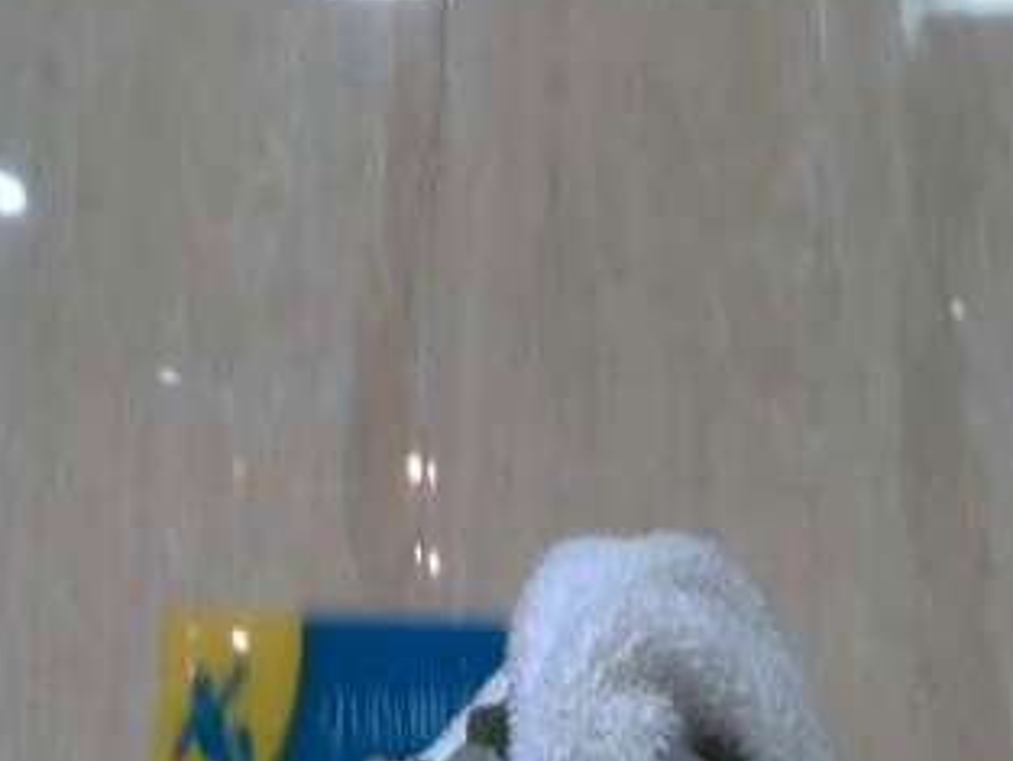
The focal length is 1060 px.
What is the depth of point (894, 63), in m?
0.410
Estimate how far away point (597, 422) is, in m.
0.381
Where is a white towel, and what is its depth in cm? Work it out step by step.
Position in the image: (645, 646)
Endpoints: (506, 695), (807, 689)
Size in the image = √((807 - 506)² + (695 - 689)²) = 301 px
Actual size ≈ 5.4 cm
Depth = focal length · actual size / size in the image = 1060 · 5.4 / 301 = 19.0 cm
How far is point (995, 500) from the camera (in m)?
0.371
